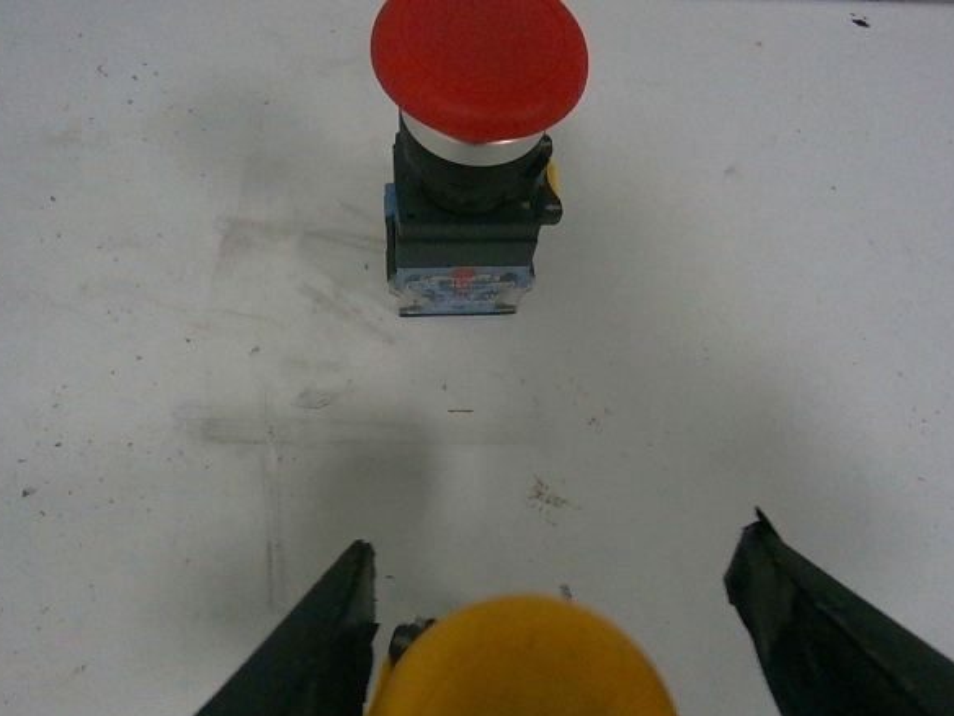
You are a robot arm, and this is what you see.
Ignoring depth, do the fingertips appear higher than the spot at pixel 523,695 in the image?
yes
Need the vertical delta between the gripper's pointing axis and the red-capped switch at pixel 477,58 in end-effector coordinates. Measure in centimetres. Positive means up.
+6.5
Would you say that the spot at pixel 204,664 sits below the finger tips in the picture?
yes
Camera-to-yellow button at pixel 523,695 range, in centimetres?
7.3
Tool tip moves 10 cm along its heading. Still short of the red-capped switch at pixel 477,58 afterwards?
no
